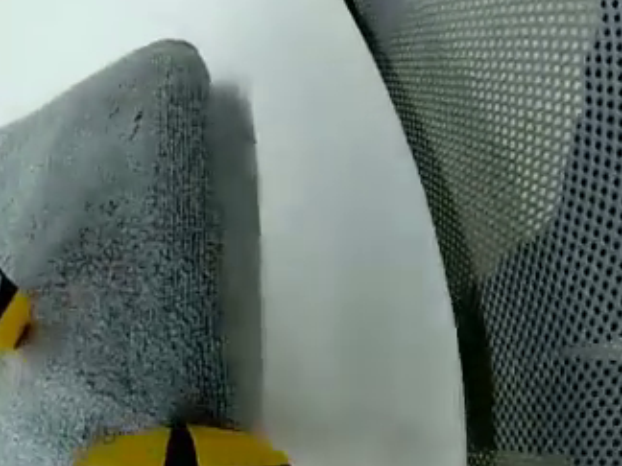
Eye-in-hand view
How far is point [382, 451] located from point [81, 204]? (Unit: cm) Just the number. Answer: 13.9
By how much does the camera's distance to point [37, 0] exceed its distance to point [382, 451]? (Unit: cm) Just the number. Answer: 15.6
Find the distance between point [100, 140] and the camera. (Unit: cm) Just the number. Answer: 14.5
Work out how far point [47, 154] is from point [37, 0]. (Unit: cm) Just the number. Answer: 24.7
